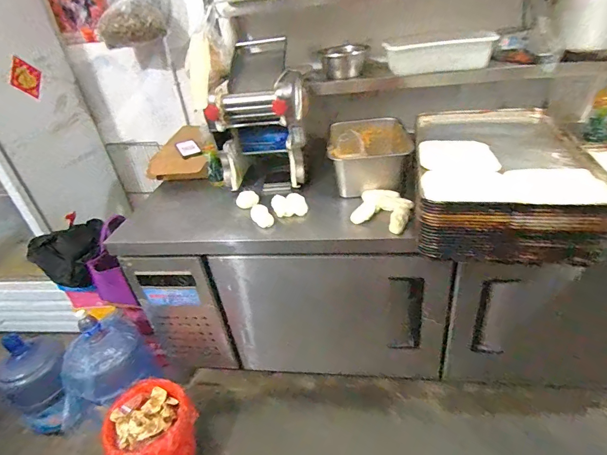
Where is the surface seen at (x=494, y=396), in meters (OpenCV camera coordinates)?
(0.710, 0.627, 1.371)

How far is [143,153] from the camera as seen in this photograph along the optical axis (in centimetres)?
195.6

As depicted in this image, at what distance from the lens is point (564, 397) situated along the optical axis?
4.370ft

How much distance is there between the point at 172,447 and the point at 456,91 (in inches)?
67.02

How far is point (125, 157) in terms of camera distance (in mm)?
1982

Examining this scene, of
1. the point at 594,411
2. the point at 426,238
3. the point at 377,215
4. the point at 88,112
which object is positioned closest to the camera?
the point at 426,238

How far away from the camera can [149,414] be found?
1290 mm

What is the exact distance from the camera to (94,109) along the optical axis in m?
1.810

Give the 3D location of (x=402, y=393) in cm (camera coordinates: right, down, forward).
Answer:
(37.5, 62.7, 139.4)

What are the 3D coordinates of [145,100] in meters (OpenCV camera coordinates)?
(-0.777, -0.625, 1.841)

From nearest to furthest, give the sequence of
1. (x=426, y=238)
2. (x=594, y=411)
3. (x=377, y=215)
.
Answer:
1. (x=426, y=238)
2. (x=377, y=215)
3. (x=594, y=411)

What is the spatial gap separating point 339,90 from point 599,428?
1.529m

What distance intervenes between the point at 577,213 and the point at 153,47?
166.0cm

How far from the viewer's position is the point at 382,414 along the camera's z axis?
137.0 centimetres

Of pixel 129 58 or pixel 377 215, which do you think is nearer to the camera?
pixel 377 215

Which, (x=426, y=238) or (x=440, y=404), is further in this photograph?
(x=440, y=404)

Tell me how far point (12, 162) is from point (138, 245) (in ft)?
2.750

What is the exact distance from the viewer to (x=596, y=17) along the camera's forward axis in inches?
41.54

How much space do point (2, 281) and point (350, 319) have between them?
1.689 metres

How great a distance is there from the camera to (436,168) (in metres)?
0.974

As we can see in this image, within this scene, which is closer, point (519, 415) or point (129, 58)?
point (519, 415)

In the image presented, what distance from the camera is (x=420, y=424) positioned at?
1331mm

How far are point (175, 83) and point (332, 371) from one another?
145.0cm
